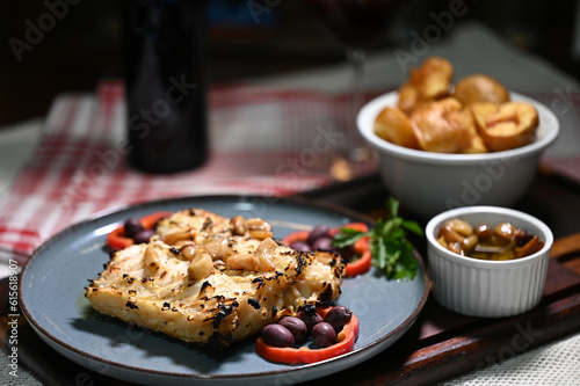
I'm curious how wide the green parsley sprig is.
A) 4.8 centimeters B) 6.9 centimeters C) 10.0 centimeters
A
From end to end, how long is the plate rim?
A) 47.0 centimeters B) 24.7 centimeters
B
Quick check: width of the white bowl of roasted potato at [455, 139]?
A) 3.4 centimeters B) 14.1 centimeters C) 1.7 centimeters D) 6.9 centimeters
B
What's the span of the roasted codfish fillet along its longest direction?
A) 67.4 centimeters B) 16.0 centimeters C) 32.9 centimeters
B
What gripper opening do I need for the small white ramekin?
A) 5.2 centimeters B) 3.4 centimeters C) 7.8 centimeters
C
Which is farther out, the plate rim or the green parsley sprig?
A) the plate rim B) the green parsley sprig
B
